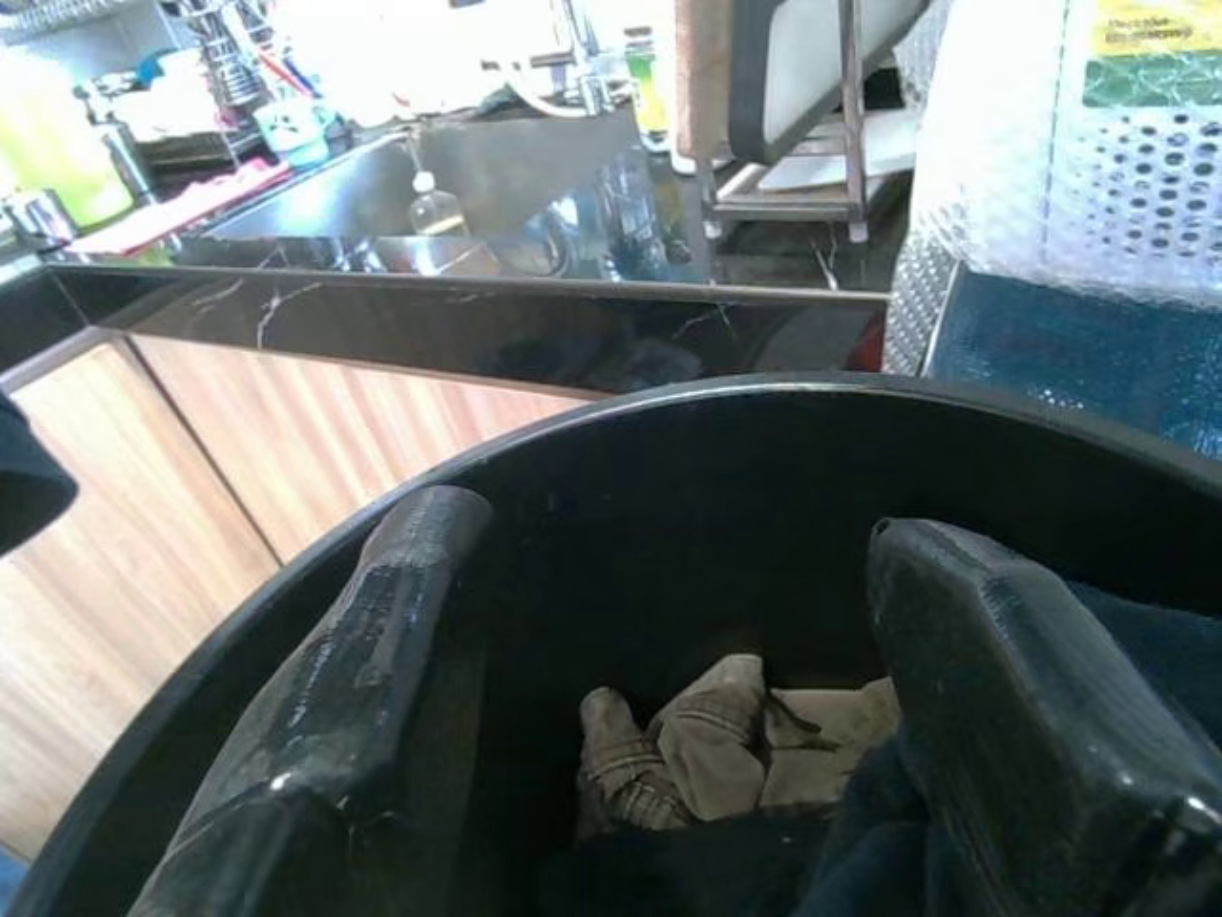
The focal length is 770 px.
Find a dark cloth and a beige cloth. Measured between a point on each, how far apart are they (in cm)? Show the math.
Dark cloth: at (35, 488), depth ≈ 26.5 cm
Beige cloth: at (736, 746), depth ≈ 29.2 cm
Difference across the image ≈ 26.6 cm
Depth difference = 29.2 - 26.5 = 2.7 cm
Distance = √(difference across the image² + depth difference²) = √(26.6² + 2.7²) = 26.7 cm
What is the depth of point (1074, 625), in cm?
6.8
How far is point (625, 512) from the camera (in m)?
0.290
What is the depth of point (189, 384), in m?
1.043
